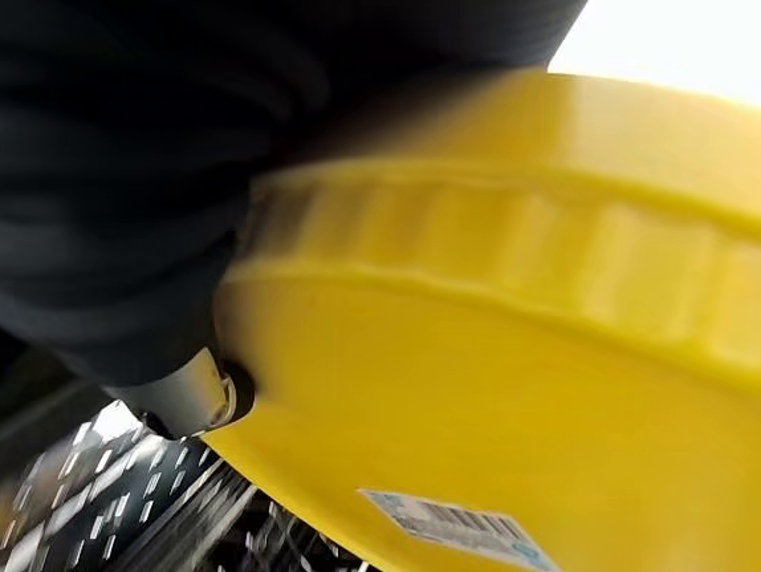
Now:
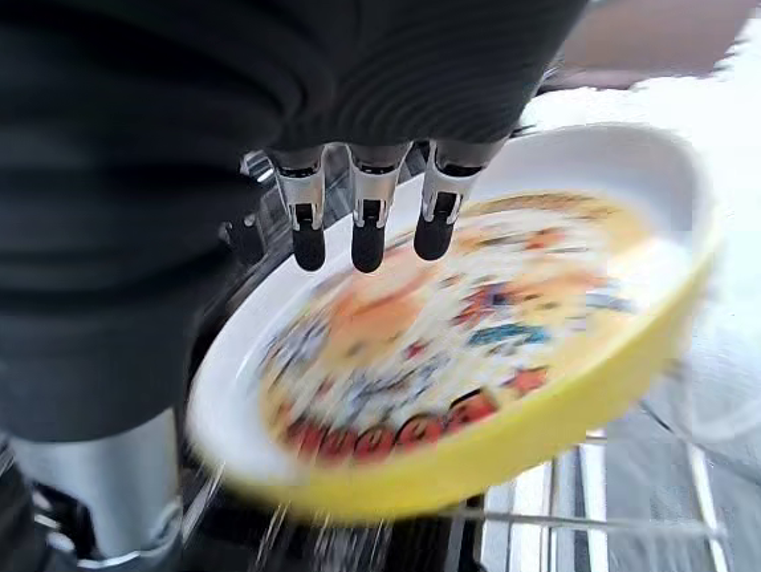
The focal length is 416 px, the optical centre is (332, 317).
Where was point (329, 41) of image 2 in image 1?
on the gripper
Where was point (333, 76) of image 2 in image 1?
on the gripper
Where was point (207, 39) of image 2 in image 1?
on the gripper
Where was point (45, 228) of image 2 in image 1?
on the gripper
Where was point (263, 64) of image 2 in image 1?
on the gripper
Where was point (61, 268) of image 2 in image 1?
on the gripper
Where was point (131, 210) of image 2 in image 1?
on the gripper
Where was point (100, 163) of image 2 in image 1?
on the gripper
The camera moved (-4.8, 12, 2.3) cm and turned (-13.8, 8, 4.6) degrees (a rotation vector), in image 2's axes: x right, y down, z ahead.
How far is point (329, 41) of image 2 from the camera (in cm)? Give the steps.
Match in image 1: it moves with the camera, so can't triangulate
Estimated depth ~ 5.4 cm
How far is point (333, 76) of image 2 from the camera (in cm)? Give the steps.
Match in image 1: it moves with the camera, so can't triangulate
Estimated depth ~ 6.2 cm
